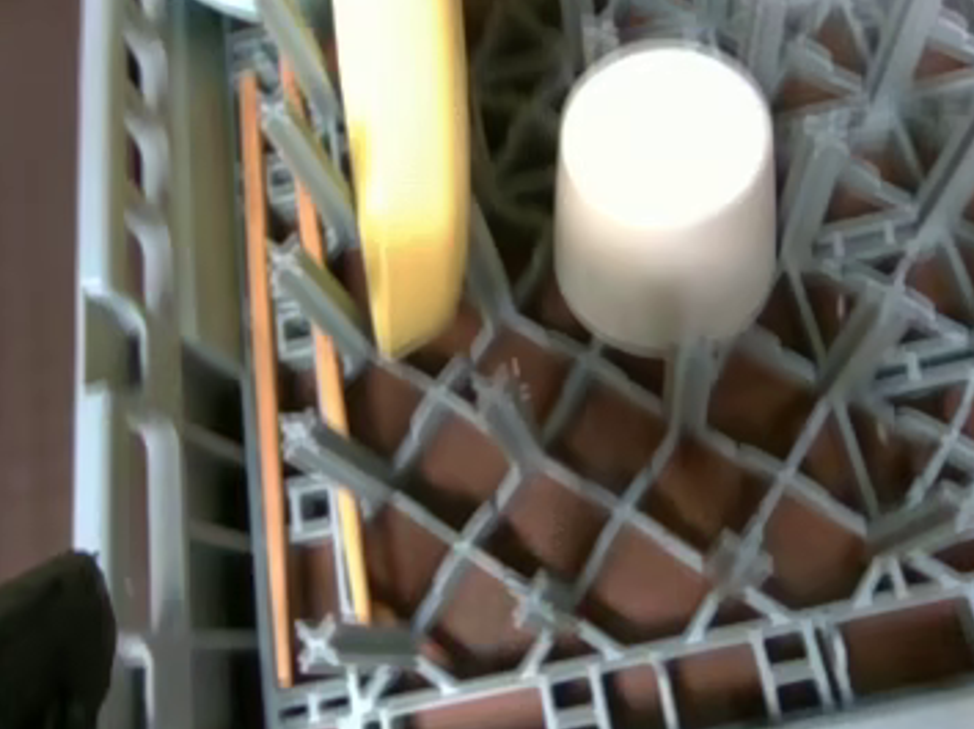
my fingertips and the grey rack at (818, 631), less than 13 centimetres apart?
No.
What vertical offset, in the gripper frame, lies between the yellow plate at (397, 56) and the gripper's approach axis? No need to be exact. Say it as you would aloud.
Up: four centimetres.
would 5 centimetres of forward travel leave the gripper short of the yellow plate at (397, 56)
Yes.
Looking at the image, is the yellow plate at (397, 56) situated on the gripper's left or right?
Left.
